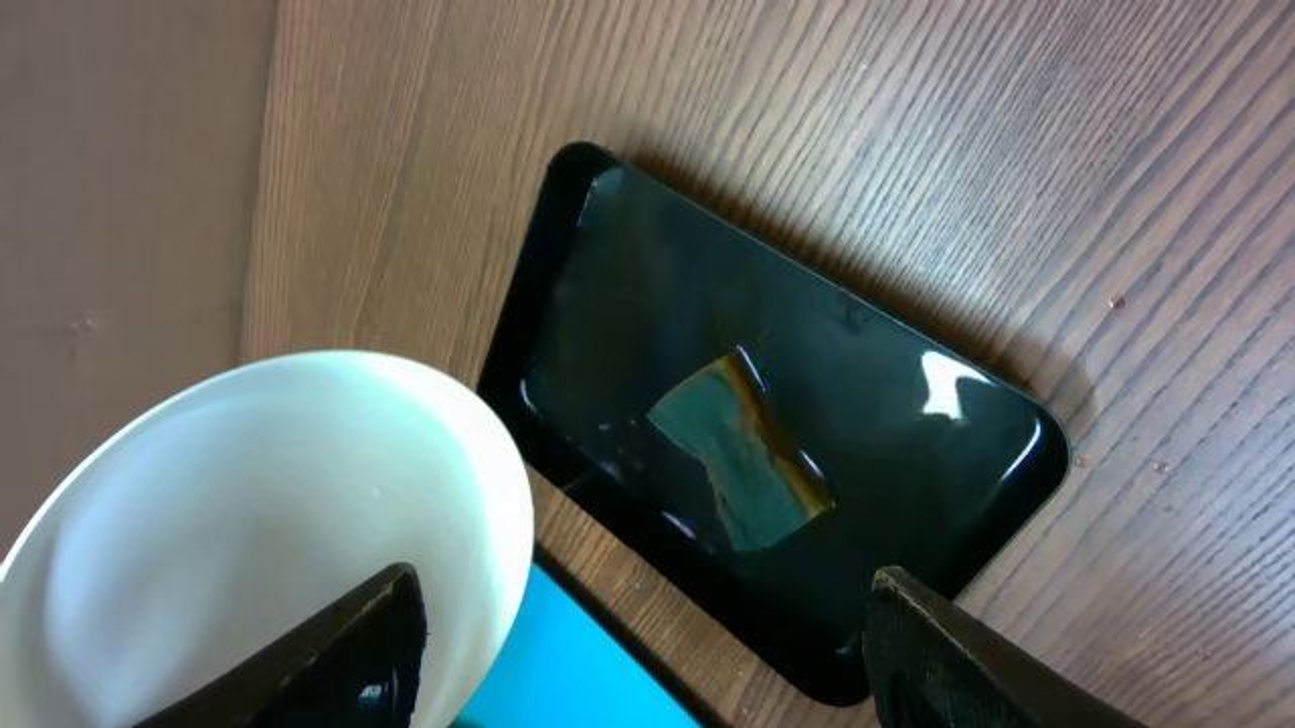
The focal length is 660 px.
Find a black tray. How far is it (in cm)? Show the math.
Location: (913, 466)
Opposite edges: (505, 302), (973, 577)
Size in the image = √((973 − 505)² + (577 − 302)²) = 543 px
Real size ≈ 27.4 cm
Distance from the camera = focal length × real size / size in the image = 660 × 27.4 / 543 = 33.3 cm
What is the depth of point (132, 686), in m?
0.209
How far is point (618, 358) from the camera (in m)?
0.384
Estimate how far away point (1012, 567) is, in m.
0.298
